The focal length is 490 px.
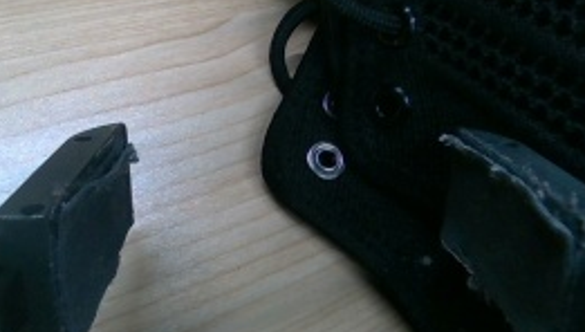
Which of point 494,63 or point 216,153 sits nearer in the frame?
point 494,63

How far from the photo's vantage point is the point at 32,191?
69mm

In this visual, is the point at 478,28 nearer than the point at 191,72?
Yes

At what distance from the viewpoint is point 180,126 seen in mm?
132

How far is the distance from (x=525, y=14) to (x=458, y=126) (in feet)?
0.082

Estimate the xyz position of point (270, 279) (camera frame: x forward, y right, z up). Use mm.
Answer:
(122, -6, -28)

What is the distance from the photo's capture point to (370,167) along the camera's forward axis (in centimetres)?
11.7

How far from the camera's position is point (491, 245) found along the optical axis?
0.086 meters

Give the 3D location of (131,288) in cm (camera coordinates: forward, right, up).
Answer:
(11.2, -3.8, -2.8)

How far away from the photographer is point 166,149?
128 mm

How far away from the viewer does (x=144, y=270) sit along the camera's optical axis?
0.114 m

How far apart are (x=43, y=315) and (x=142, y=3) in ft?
0.352

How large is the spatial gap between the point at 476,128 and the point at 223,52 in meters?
0.077

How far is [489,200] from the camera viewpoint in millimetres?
87

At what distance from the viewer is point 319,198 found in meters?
0.129

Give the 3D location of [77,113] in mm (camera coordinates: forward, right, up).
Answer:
(125, -58, 14)

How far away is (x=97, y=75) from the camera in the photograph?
0.131 meters

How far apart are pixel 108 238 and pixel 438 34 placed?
0.264ft

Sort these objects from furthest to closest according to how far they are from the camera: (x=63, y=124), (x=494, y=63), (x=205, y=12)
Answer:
1. (x=205, y=12)
2. (x=63, y=124)
3. (x=494, y=63)

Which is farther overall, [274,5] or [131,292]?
[274,5]

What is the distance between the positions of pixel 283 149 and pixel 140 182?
0.127ft

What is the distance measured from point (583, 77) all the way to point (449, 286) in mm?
47

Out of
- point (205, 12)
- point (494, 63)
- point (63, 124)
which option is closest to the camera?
point (494, 63)
